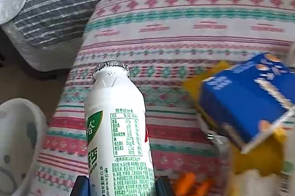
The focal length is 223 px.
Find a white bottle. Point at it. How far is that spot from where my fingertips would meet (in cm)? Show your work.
Where the fingertips would meet: at (125, 187), depth: about 12.9 cm
White bottle: at (120, 161), depth: about 10.9 cm
Forward = object depth - fingertip depth = 10.9 - 12.9 = -2.0 cm
Right of the fingertips: about -0.3 cm
Down from the fingertips: about -1.9 cm
Straight-line distance = sqrt(forward^2 + right^2 + down^2) = sqrt((-2.0)^2 + (-0.3)^2 + (-1.9)^2) = 2.8 cm
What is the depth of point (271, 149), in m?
0.146
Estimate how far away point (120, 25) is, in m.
0.290
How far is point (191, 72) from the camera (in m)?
0.219
